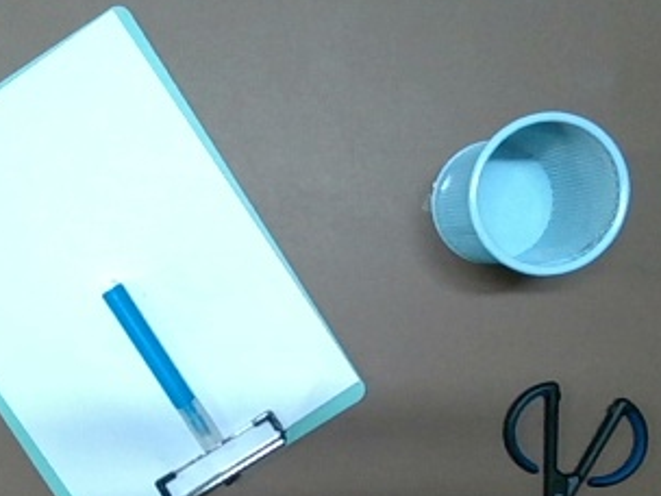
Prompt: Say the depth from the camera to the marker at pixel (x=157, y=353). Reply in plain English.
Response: The camera sees the marker at pixel (x=157, y=353) at a depth of 54.6 centimeters.

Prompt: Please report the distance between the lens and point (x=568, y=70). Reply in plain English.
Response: The camera is separated from point (x=568, y=70) by 59.6 centimeters.

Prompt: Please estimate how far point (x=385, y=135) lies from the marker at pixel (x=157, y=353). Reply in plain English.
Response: The real-world distance between point (x=385, y=135) and the marker at pixel (x=157, y=353) is approximately 20.9 centimeters.

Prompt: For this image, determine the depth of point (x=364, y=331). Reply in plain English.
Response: The camera sees point (x=364, y=331) at a depth of 57.6 centimeters.

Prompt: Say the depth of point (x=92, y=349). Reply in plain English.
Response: Looking through the camera, point (x=92, y=349) is about 55.5 centimeters away.

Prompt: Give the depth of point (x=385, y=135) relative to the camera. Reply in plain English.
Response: The depth of point (x=385, y=135) is 58.2 centimeters.

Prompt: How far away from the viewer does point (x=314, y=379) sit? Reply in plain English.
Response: The distance between the lens and point (x=314, y=379) is 57.0 centimeters.

